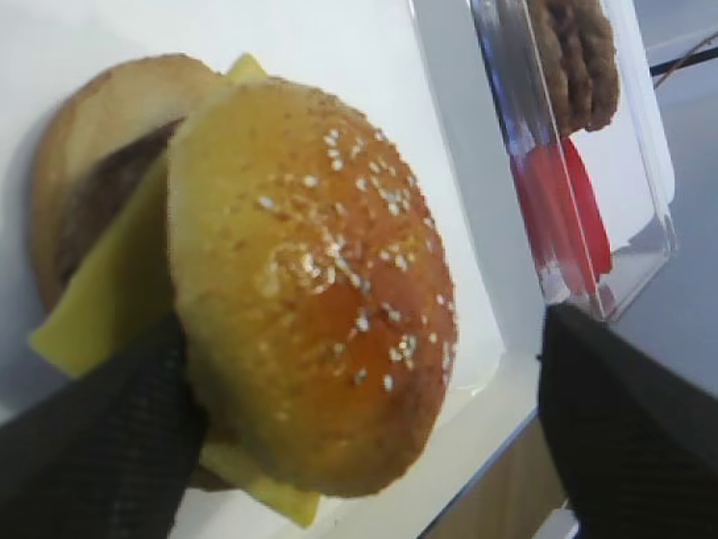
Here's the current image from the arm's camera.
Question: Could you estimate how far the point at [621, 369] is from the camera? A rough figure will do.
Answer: approx. 9 cm

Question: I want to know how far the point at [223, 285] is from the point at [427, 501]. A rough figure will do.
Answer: approx. 16 cm

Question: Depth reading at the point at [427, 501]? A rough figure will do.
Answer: approx. 24 cm

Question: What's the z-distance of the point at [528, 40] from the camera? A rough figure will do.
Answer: approx. 27 cm

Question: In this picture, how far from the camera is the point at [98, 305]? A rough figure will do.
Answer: approx. 13 cm

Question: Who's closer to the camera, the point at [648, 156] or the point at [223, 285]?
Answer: the point at [223, 285]

